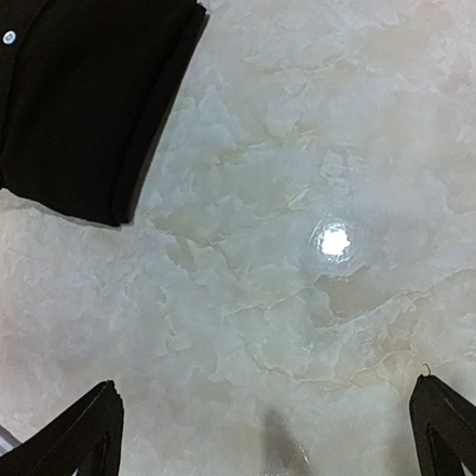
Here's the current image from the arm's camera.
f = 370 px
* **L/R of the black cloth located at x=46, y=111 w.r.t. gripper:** Left
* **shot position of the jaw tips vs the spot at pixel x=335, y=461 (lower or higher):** Higher
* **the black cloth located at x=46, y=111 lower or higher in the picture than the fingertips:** Higher
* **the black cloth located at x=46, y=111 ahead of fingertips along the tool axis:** 19.5 centimetres
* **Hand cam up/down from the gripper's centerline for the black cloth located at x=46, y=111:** Up
